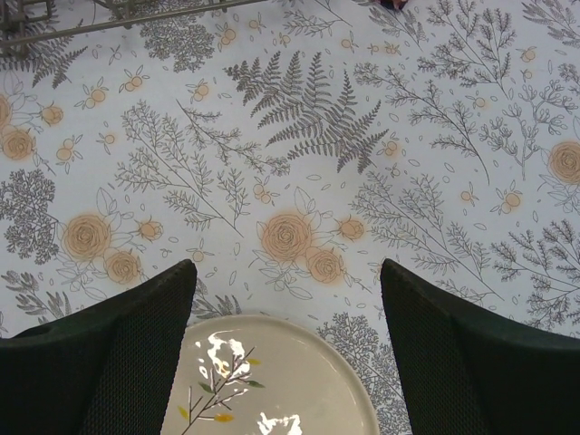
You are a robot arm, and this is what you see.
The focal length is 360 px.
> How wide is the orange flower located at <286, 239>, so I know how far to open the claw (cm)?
4.2 centimetres
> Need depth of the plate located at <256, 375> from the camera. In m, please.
0.284 metres
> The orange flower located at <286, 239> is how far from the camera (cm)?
30.6 centimetres
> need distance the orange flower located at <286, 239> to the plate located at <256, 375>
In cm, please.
11.3 centimetres
